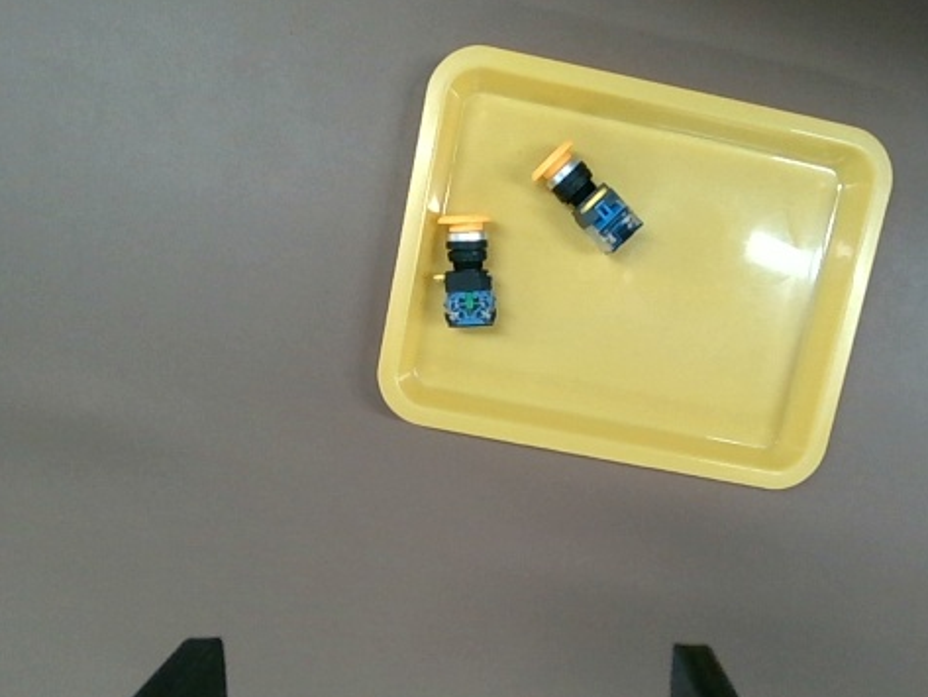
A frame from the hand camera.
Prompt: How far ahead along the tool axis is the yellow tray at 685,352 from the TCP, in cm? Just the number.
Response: 41.3

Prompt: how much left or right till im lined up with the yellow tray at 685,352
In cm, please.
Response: right: 15.0

